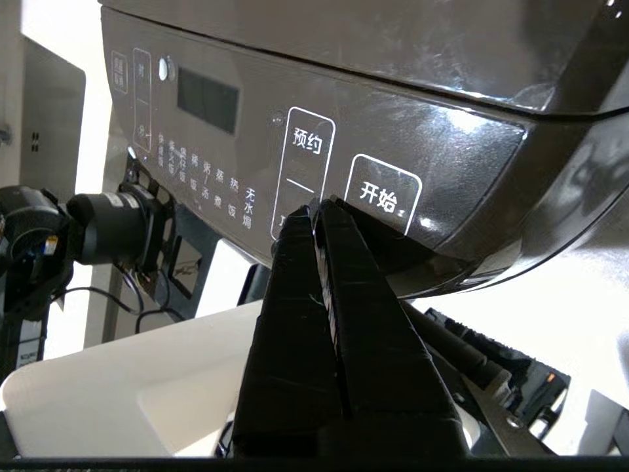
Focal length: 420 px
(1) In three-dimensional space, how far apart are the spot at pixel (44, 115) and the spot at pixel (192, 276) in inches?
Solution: 35.3
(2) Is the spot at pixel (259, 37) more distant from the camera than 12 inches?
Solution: no
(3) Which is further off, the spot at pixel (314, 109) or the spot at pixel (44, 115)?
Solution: spot at pixel (44, 115)
